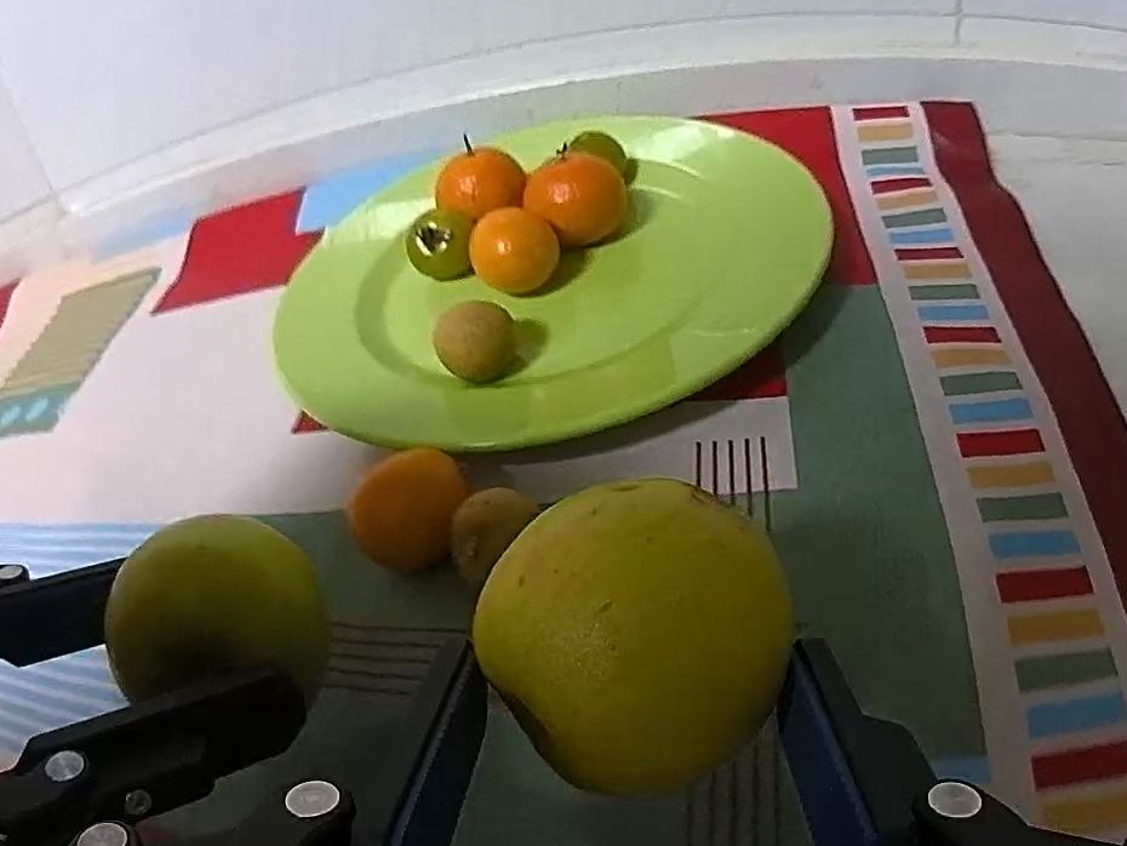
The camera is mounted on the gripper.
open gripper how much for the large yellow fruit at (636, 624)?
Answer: 4.4 centimeters
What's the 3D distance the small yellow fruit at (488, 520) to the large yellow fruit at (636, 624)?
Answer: 9.5 centimeters
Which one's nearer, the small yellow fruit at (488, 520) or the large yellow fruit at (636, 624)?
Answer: the large yellow fruit
